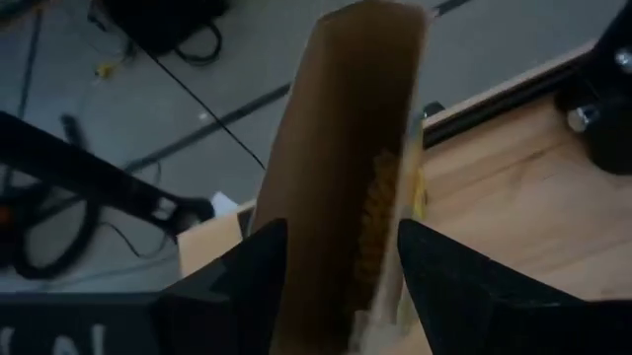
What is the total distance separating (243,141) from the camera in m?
1.593

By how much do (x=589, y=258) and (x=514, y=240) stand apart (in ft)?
0.217

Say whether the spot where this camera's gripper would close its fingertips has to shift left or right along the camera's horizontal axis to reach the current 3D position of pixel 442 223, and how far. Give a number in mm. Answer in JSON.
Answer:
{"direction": "right", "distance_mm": 137}

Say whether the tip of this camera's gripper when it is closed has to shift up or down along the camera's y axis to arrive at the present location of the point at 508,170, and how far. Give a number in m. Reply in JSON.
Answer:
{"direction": "up", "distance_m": 0.032}

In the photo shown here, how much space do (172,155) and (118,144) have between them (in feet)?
1.439

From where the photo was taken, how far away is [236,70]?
5.928ft

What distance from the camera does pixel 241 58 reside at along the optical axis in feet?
6.009

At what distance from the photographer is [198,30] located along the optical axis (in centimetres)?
202.7

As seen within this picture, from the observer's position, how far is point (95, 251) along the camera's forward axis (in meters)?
1.705

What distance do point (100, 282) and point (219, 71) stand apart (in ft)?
4.255

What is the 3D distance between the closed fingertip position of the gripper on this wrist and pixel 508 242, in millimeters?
312

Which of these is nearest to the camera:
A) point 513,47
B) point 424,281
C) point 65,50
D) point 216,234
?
point 424,281

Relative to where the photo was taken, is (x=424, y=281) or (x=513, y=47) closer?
(x=424, y=281)

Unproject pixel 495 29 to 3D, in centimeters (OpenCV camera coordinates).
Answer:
(79.2, -68.1, 141.5)

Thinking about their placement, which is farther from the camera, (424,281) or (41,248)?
(41,248)

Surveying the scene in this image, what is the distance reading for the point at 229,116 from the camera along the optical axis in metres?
1.690

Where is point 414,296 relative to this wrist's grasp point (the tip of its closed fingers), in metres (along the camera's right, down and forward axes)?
(0.018, 0.015, -0.016)

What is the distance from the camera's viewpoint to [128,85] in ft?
6.850

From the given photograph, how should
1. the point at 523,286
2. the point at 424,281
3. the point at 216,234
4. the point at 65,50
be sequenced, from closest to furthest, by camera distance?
the point at 523,286 → the point at 424,281 → the point at 216,234 → the point at 65,50

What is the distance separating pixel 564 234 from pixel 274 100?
147.0 centimetres

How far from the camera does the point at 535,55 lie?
1306 mm

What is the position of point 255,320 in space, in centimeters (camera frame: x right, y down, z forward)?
(-1.4, 3.1, 7.0)

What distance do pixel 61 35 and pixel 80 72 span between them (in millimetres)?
646

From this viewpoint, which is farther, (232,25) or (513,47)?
(232,25)

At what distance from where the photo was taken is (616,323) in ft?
0.123

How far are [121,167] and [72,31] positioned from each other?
169.2cm

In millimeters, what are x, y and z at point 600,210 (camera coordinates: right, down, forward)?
(297, 31, 332)
